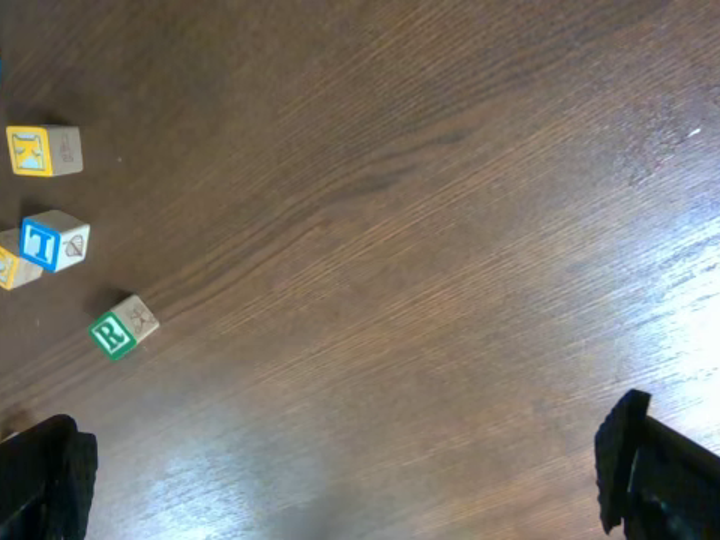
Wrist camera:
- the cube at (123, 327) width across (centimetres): 4
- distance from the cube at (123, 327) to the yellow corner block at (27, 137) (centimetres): 14
